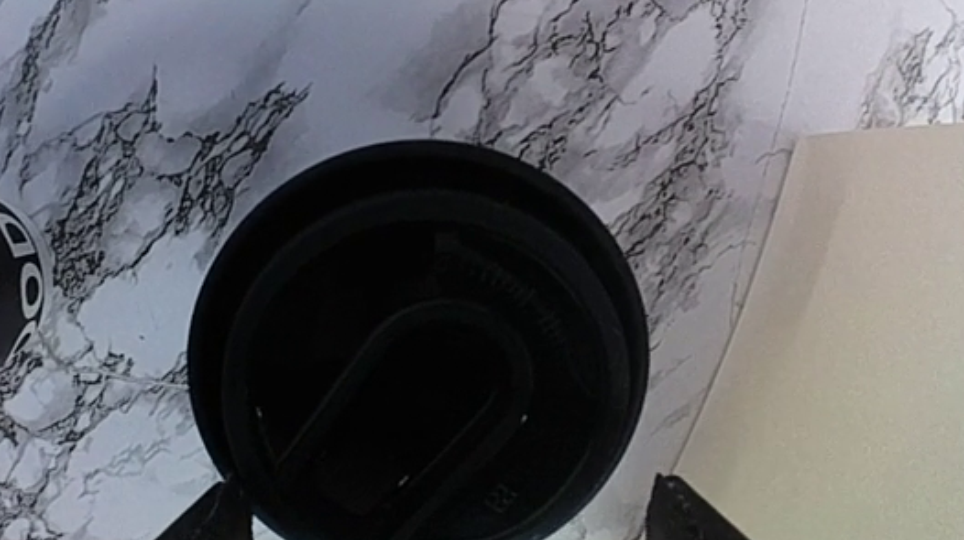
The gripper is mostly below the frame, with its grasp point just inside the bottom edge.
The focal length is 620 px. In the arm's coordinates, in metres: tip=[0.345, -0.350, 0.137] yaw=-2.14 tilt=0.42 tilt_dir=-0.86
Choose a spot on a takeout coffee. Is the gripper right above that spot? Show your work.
Takeout coffee: at (416, 357)
Spot straight below the gripper: (443, 498)
Error right in the image ≈ -0.004 m
Error up in the image ≈ 0.026 m
Image right, in the arm's axes = (cos(yaw), sin(yaw)) = (cos(-2.14), sin(-2.14)) = (-0.539, -0.842)
Image up, in the arm's axes = (-sin(yaw), cos(yaw)) = (0.842, -0.539)
Move = error right * image right + error up * image up = -0.004 * (-0.539, -0.842) + 0.026 * (0.842, -0.539) = (0.024, -0.011) m
New position = tip + move = (0.345, -0.350) + (0.024, -0.011) = (0.369, -0.361) m
Distance to move = sqrt(0.024^2 + (-0.011)^2) = 0.026 m
Lined up (within 0.02 m)? 0.026 >= 0.02, so no
